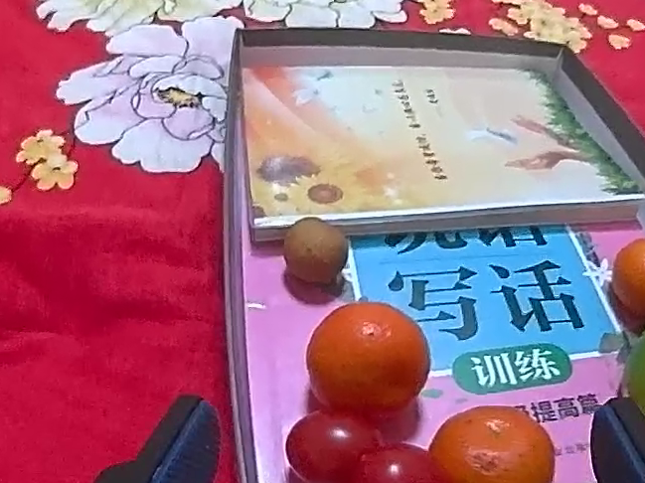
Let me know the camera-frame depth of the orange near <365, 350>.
The camera is 7.5 inches from the orange near <365, 350>.
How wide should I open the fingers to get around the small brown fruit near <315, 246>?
The small brown fruit near <315, 246>: about 1.0 inches.
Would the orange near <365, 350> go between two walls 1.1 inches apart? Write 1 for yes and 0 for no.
0
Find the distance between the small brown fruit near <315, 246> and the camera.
Its depth is about 9.5 inches.
